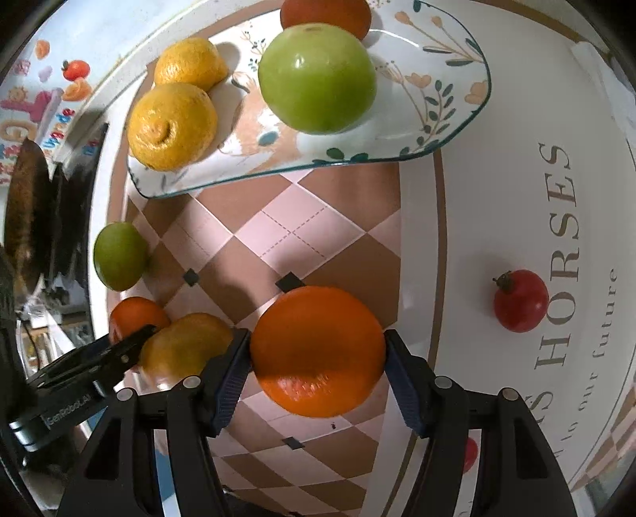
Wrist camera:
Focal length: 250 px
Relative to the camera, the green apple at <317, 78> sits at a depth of 7 cm.
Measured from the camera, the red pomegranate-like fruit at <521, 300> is 8 cm away.
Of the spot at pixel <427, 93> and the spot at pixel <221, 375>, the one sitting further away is the spot at pixel <427, 93>.
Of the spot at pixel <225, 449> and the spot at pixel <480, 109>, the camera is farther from the spot at pixel <225, 449>.
